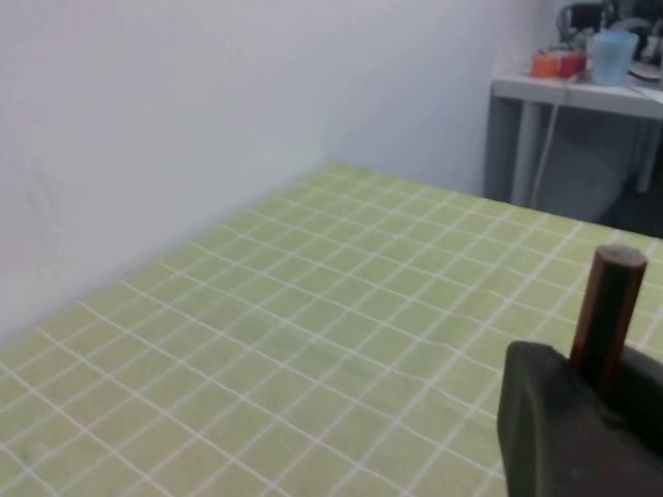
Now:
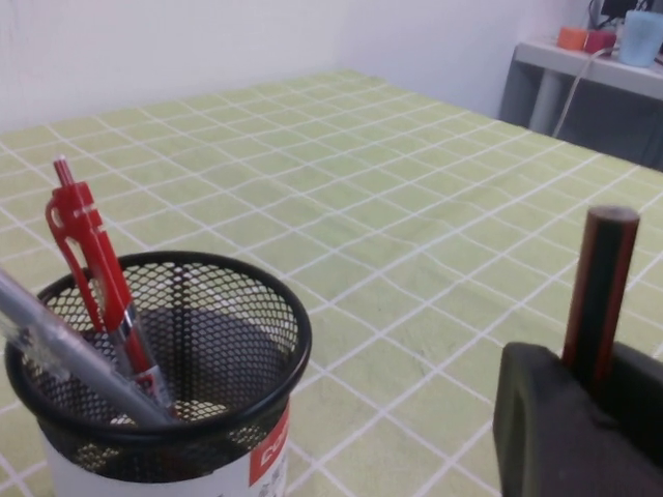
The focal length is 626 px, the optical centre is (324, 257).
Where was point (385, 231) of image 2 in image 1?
[397, 366]
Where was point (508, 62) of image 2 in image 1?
[486, 100]
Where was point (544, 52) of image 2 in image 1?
[520, 85]
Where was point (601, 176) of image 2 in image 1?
[584, 252]
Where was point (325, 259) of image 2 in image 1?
[349, 412]
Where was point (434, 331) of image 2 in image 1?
[453, 480]
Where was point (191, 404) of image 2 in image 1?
out of view
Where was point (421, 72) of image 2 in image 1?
[406, 138]
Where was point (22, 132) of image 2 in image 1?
[65, 315]
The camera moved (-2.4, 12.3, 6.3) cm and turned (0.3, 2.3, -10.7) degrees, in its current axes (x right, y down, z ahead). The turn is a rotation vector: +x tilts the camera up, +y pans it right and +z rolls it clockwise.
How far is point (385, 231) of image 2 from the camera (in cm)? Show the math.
Same point in image 1: (397, 366)
Lens distortion: small
Corrected for the turn = (397, 366) rotated by (-0.3, -2.3, 10.7) degrees = (350, 378)
Disparity in y = 378 − 231 = 147 px
Pixels from centre = 378 − 257 = 121 px
Depth = (focal length × move down − pixels from centre × move ahead) ÷ disparity = (626 × 12.3 − 121 × 6.3) ÷ 147 = (7699.8 − 762.3) ÷ 147 = 6937.5 ÷ 147 = 47.2 cm
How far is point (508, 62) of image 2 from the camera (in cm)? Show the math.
Same point in image 1: (486, 100)
Lens distortion: small
Corrected for the turn = (486, 100) rotated by (-0.3, -2.3, 10.7) degrees = (485, 135)
Disparity in y = 135 − 62 = 73 px
Pixels from centre = 135 − 257 = -122 px
Depth = (focal length × move down − pixels from centre × move ahead) ÷ disparity = (626 × 12.3 − (-122) × 6.3) ÷ 73 = (7699.8 − (-768.6)) ÷ 73 = 8468.4 ÷ 73 = 116.0 cm
